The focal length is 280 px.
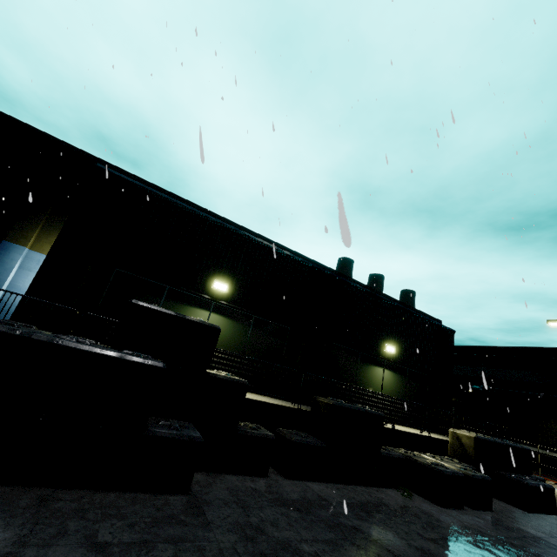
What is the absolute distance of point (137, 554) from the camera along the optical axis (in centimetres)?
295

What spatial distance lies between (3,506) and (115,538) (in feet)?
4.40

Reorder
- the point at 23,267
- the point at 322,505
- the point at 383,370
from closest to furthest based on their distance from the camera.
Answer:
the point at 322,505 → the point at 383,370 → the point at 23,267

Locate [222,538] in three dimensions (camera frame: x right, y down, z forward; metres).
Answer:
(-0.72, 3.35, 3.59)

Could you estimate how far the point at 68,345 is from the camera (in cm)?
413

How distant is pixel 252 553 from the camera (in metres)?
3.45

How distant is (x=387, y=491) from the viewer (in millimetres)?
7324

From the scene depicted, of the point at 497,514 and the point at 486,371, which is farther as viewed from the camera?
the point at 486,371

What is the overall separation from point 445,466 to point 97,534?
852 cm

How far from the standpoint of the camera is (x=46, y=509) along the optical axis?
10.8 ft

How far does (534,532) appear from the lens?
7.03 metres

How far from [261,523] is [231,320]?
5.78 metres

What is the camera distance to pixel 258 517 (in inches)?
171

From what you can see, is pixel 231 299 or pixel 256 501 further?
pixel 231 299

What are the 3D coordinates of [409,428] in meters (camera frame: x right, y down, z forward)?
(5.42, 6.21, 11.52)

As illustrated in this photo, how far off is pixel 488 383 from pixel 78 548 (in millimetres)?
38128

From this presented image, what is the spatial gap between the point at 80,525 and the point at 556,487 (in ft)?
80.7

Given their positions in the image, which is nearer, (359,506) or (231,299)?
(359,506)

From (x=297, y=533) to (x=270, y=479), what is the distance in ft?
6.51

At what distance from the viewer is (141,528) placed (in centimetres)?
338

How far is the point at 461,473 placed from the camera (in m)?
7.76

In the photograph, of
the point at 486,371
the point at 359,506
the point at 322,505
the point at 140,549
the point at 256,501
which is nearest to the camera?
the point at 140,549

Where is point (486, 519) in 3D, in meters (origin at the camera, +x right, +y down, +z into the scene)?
(5.28, 6.12, 7.09)
